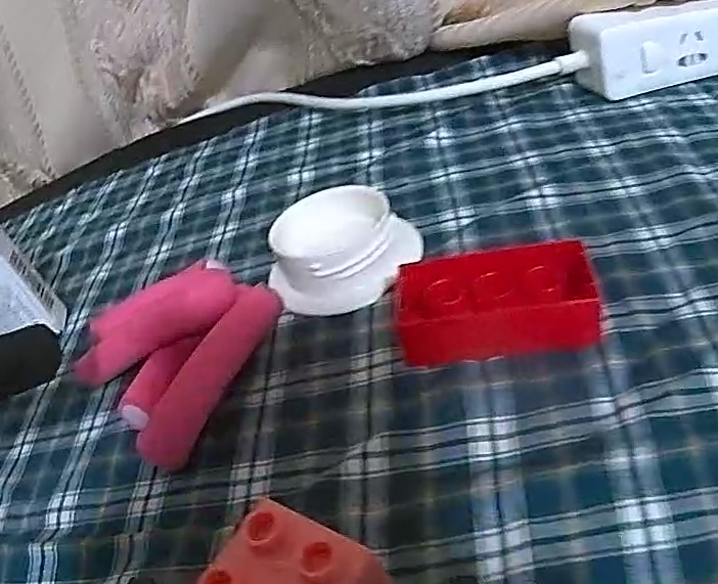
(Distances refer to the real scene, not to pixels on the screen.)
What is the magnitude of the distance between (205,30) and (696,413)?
368mm

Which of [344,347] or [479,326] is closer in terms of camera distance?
[479,326]

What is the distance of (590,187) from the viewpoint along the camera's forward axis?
0.853 ft

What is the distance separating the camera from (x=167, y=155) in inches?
16.97

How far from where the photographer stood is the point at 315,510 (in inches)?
6.78

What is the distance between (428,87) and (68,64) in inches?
10.11

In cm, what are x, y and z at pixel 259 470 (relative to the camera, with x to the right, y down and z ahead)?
(-3.1, 5.6, 19.0)

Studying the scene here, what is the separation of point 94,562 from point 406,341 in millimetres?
123

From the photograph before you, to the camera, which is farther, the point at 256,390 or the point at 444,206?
the point at 444,206

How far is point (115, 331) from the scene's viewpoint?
237 millimetres

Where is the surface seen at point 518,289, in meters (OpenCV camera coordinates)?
(0.049, -0.002, 0.193)

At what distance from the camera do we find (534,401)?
18.1cm

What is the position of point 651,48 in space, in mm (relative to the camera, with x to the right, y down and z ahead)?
(159, -141, 304)

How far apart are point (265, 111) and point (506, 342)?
0.298 metres

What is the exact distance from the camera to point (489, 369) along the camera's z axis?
0.195 m

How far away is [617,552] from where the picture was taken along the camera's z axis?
13.7 cm

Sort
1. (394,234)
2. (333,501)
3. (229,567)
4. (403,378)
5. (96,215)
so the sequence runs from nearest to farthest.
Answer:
(229,567)
(333,501)
(403,378)
(394,234)
(96,215)

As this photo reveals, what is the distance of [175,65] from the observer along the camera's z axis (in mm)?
420

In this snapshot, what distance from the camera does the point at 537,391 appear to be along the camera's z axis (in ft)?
0.603

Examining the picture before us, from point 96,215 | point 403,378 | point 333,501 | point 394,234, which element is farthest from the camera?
point 96,215

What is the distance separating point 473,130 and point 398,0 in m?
0.100

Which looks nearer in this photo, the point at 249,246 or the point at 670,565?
the point at 670,565

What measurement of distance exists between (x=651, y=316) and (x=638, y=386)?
0.031 metres
